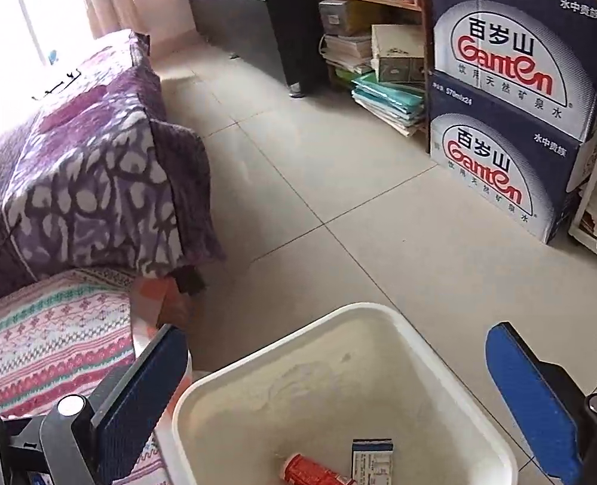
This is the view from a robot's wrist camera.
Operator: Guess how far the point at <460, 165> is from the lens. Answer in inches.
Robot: 29.3 in
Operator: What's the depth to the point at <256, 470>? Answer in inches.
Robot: 15.8 in
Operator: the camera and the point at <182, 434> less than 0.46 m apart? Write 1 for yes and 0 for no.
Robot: 1
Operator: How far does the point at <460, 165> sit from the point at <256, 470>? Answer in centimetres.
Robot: 70.6 cm
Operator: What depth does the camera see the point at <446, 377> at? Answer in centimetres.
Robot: 26.1 cm
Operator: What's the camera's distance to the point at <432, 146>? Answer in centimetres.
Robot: 81.2 cm
